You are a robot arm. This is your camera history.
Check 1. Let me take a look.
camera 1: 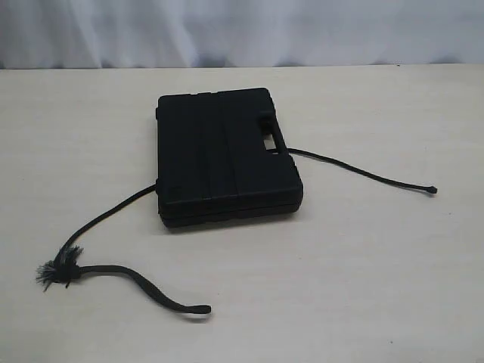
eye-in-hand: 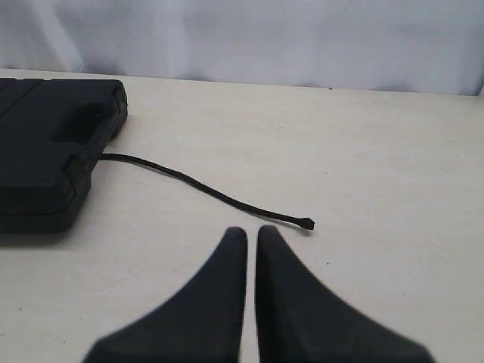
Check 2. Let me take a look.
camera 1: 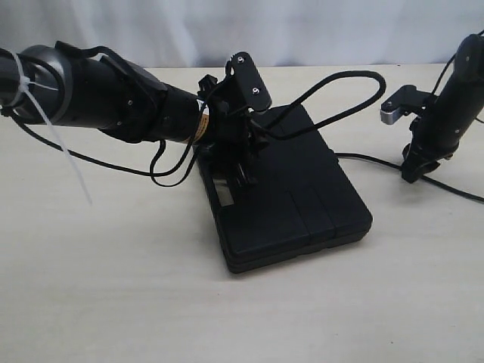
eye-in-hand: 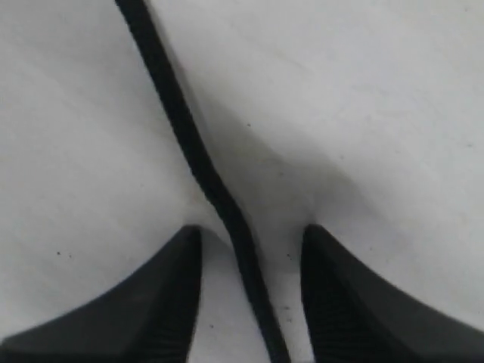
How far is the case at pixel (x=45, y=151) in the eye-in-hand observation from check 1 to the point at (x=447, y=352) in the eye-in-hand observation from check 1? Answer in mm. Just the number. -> 396
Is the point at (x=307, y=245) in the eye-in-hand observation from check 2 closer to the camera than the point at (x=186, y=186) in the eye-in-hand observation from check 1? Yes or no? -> Yes.
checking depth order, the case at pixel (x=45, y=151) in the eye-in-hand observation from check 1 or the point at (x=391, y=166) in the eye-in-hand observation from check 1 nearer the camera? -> case at pixel (x=45, y=151) in the eye-in-hand observation from check 1
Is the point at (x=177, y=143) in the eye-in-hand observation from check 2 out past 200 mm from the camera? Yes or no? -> No.
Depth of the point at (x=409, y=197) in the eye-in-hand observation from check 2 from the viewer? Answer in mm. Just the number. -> 131
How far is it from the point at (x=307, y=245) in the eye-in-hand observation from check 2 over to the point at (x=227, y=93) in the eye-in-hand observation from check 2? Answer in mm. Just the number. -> 55
